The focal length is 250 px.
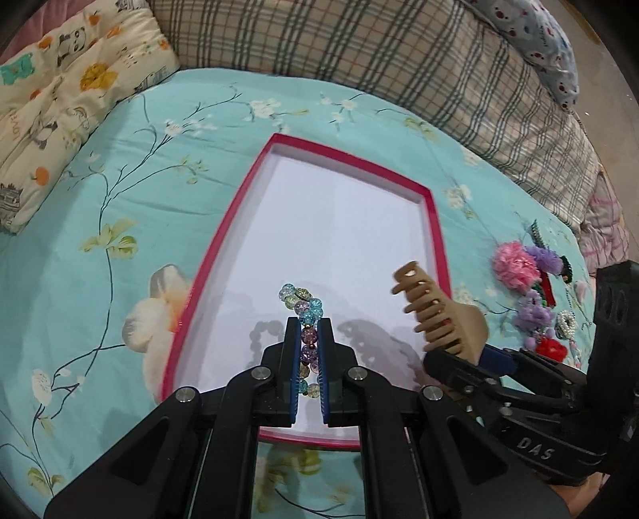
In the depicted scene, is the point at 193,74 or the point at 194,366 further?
the point at 193,74

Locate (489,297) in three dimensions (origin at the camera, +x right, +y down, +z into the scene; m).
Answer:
(0.248, 0.048, 0.267)

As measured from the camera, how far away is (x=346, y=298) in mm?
209

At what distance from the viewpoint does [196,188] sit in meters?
0.23

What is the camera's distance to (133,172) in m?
0.22

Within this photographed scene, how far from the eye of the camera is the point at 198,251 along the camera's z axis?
197 mm

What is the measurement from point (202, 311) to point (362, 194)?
0.22 metres

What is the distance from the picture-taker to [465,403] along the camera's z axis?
0.11 metres

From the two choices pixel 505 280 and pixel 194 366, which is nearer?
pixel 194 366

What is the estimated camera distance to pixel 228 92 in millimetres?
302

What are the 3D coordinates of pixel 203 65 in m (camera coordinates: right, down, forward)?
(-0.200, -0.376, 0.329)

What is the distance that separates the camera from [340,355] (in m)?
0.09

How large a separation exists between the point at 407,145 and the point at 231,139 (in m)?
0.26

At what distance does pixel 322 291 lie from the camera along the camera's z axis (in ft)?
0.68

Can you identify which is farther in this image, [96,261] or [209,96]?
[209,96]

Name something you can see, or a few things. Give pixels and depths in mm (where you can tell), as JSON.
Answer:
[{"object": "plaid bolster", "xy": [359, 60], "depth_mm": 315}, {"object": "cartoon-print pillow", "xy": [60, 100]}]

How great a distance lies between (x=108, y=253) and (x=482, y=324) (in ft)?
1.03

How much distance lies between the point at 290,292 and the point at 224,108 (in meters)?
0.30
